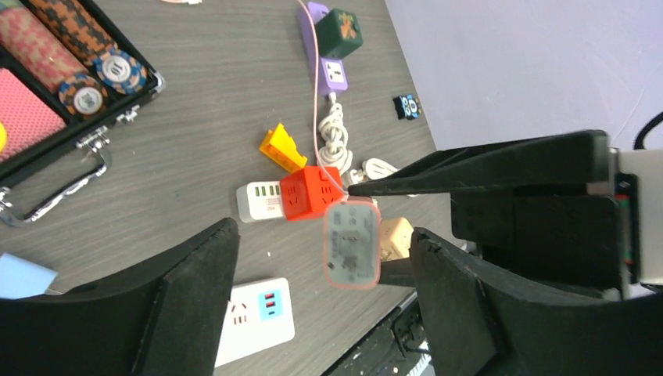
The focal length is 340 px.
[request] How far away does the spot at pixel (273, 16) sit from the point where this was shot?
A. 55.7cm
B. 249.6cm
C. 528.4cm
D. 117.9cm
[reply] A. 55.7cm
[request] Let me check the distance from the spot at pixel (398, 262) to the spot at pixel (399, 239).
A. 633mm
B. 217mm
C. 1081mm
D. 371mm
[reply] D. 371mm
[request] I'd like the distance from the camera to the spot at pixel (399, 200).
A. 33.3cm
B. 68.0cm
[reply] B. 68.0cm
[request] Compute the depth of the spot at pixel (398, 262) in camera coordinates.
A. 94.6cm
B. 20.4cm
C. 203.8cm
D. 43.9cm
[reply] B. 20.4cm
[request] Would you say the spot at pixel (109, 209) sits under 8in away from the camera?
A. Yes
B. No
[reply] B. No
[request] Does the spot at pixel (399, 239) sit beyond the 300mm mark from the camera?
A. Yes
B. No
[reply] A. Yes
